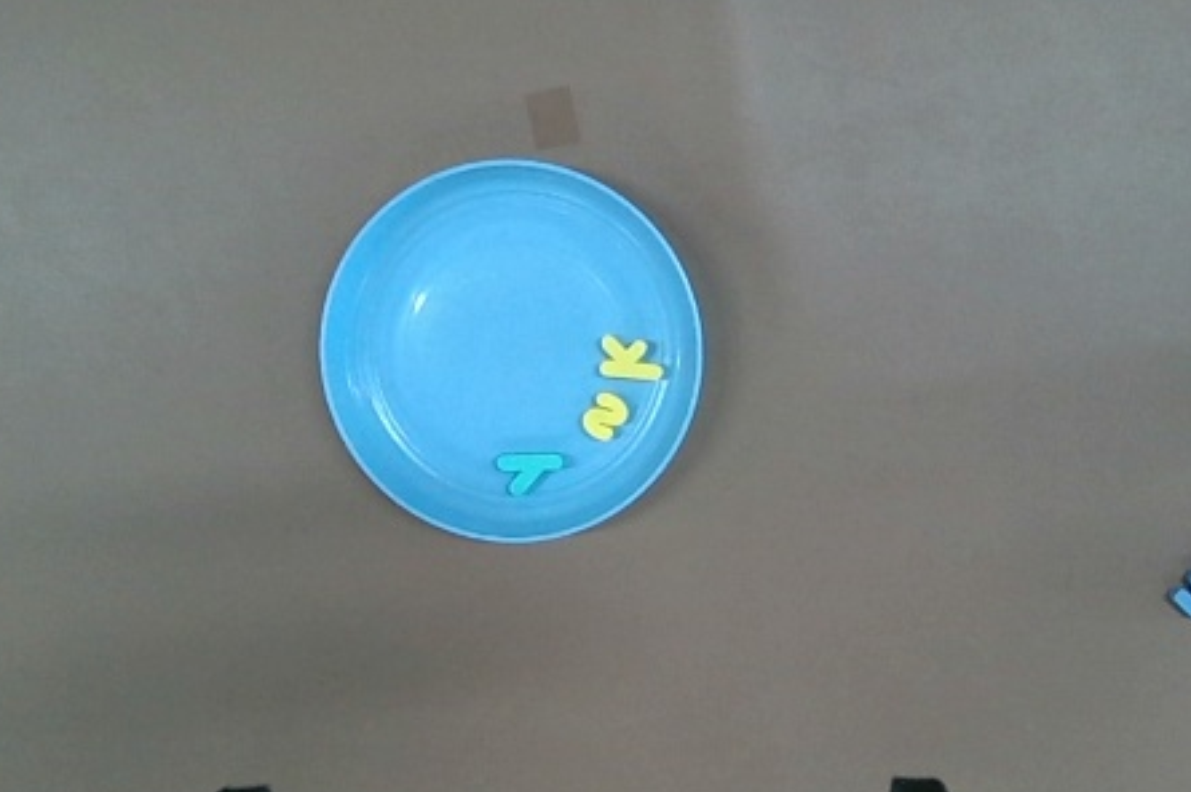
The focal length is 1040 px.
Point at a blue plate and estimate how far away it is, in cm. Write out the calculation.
Pixel: (512, 346)
Edges: (322, 351), (702, 351)
Apparent span = 702 - 322 = 380 px
True span ~ 19.7 cm
Depth = focal length * true span / apparent span = 1040 * 19.7 / 380 = 53.9 cm
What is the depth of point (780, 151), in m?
0.55
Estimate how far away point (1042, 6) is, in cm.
53.7
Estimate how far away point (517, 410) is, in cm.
55.9
